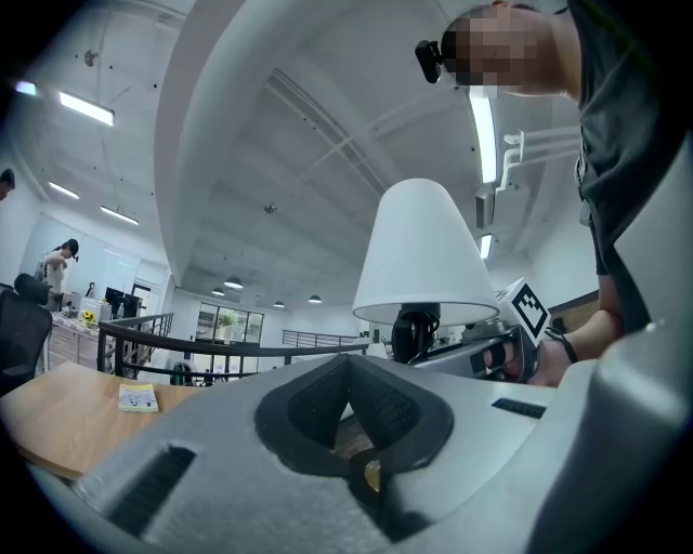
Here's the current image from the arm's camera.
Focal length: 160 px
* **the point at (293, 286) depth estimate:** 7.63 m
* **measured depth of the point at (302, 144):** 2.06 m
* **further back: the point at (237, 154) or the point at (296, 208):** the point at (296, 208)
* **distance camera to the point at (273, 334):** 7.32 m
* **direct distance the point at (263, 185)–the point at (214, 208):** 1.64 m
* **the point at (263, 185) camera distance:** 2.81 m
